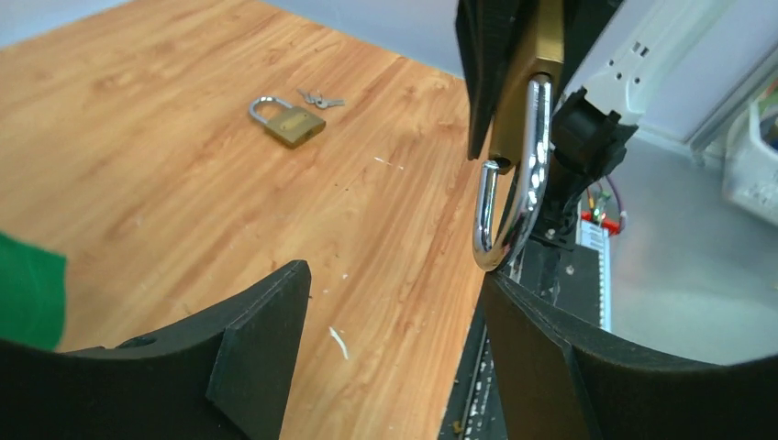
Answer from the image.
Say how far the tool tip is from the green cloth at [30, 266]. (in centimetres)
Answer: About 19.6 cm
Is the brass padlock sitting left or right of the fingertips?
Answer: Left
From the fingertips, how far forward (along the gripper axis) is the brass padlock? (in centimetres)
Answer: About 35.2 cm
